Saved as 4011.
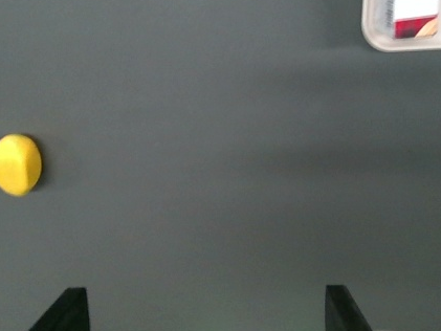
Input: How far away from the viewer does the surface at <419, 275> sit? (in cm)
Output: 60 centimetres
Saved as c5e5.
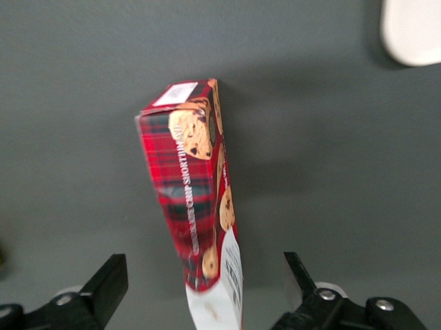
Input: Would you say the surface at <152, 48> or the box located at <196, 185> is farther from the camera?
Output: the surface at <152, 48>
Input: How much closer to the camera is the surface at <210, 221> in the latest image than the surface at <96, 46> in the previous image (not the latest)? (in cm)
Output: 35 centimetres
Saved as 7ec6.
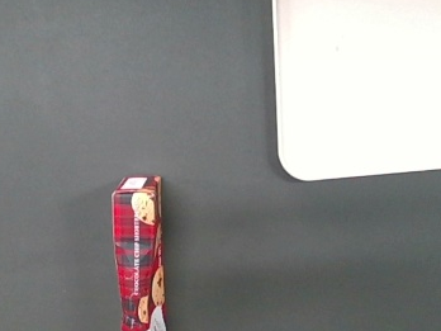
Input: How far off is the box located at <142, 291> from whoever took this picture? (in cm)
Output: 46 centimetres
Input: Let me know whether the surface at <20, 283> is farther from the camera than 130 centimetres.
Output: no
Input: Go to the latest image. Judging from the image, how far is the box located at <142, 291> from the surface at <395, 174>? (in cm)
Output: 32 centimetres
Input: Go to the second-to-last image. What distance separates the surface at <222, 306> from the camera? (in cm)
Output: 21 centimetres
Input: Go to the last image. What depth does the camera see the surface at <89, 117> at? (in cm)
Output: 53 centimetres
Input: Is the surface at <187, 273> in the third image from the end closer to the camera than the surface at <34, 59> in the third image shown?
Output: no
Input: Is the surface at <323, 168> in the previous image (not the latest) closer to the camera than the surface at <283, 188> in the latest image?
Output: yes
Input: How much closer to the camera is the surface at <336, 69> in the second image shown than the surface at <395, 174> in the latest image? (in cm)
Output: 35 centimetres
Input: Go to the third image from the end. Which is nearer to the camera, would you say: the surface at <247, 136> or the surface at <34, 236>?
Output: the surface at <247, 136>
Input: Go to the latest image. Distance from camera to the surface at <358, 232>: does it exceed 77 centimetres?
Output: no
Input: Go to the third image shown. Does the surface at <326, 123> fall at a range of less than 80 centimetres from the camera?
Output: yes
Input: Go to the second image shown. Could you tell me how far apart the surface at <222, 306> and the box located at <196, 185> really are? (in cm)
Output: 12 centimetres
